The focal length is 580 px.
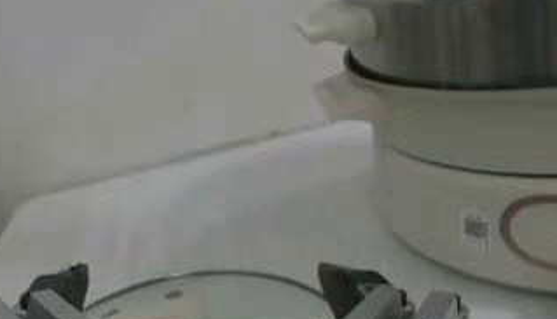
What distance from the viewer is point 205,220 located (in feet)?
1.93

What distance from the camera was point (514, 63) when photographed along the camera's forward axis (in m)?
0.34

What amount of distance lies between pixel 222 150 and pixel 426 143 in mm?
395

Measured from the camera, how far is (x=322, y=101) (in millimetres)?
462

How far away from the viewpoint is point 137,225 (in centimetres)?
59.9

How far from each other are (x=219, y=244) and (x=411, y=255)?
6.69 inches

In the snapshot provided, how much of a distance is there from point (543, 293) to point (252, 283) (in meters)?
0.20

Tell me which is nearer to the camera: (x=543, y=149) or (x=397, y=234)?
(x=543, y=149)

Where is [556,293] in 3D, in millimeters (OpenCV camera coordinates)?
(174, 86, 406)

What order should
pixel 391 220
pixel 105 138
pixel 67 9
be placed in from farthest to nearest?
pixel 105 138 → pixel 67 9 → pixel 391 220

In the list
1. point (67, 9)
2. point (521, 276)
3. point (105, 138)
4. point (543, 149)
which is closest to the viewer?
point (543, 149)

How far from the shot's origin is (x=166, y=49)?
2.348 feet

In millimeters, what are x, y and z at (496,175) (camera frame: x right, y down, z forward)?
(131, 9, 380)

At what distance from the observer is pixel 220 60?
2.399 ft

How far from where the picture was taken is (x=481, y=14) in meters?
0.34

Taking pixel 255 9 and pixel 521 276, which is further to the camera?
pixel 255 9

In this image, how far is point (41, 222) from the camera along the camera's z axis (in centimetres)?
65.2

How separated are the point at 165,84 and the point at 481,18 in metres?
0.47

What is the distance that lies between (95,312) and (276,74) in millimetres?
403

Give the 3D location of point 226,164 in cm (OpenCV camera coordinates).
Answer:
(-6.7, 0.6, 71.2)

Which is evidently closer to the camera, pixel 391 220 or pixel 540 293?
pixel 540 293

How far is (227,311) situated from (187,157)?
0.35 metres

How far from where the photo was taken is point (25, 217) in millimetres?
670
